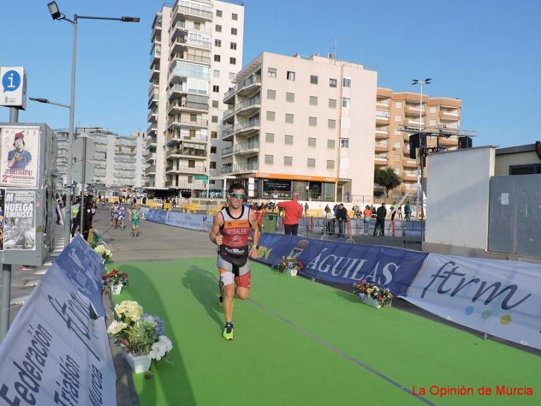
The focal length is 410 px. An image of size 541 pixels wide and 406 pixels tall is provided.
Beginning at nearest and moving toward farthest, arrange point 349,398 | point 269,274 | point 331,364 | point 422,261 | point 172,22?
1. point 349,398
2. point 331,364
3. point 422,261
4. point 269,274
5. point 172,22

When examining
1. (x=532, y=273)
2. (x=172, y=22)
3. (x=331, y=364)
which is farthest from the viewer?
(x=172, y=22)

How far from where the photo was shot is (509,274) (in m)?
5.95

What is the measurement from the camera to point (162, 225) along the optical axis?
31359 millimetres

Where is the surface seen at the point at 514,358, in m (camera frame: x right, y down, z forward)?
(3.11, 1.98, 5.19)

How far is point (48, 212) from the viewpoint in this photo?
17.0 ft

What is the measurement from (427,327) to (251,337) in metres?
2.81

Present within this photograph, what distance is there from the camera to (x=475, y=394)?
4.13 m

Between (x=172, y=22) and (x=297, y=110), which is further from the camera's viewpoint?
(x=172, y=22)

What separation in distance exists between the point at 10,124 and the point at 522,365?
6576 millimetres

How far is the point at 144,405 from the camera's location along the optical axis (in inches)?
146

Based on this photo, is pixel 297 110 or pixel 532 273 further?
pixel 297 110

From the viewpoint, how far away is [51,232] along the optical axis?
5.67 m

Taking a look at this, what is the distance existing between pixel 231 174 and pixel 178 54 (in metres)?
29.5

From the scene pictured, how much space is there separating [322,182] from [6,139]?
172 feet

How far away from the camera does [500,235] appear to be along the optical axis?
1197 centimetres

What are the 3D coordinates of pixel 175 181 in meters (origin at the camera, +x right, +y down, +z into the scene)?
(-16.81, -3.84, 71.94)

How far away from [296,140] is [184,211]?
702 inches

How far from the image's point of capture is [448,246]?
13672mm

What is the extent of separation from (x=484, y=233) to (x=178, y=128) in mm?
64571

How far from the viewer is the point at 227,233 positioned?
578 centimetres

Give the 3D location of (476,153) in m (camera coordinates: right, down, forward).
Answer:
(6.54, -1.57, 12.89)

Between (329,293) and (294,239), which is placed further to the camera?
(294,239)
